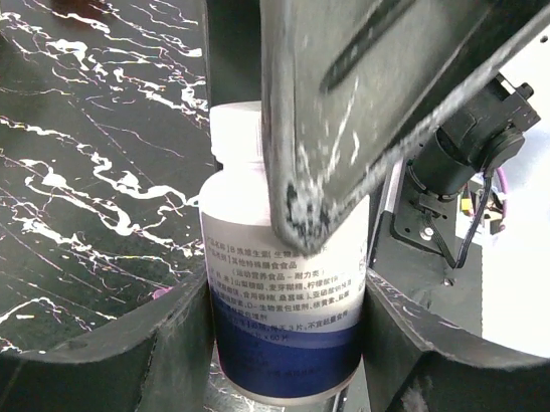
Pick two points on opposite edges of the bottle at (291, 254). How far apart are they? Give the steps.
True size ≈ 4.5 cm
Edge pixels: (206, 250), (365, 258)
Size in pixels = √((365 - 206)² + (258 - 250)²) = 159 px
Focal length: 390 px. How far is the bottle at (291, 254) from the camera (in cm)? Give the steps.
Depth = focal length × true size / size in pixels = 390 × 4.5 / 159 = 11.0 cm
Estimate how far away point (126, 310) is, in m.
0.299
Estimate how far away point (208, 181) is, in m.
0.109
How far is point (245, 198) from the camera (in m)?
0.098
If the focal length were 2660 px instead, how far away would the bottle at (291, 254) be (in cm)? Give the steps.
Depth = focal length × true size / size in pixels = 2660 × 4.5 / 159 = 75.3 cm
